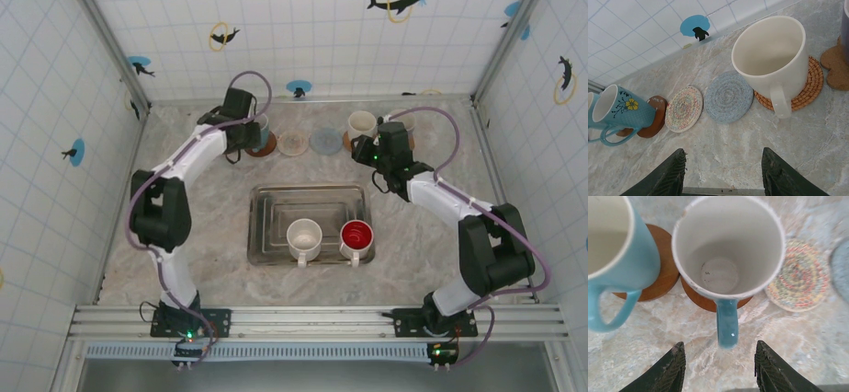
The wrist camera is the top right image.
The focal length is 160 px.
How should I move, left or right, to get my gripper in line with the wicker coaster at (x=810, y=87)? right
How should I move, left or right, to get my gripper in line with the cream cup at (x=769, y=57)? right
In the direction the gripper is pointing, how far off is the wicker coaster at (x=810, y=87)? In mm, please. 146
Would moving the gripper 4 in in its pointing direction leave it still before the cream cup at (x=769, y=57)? yes
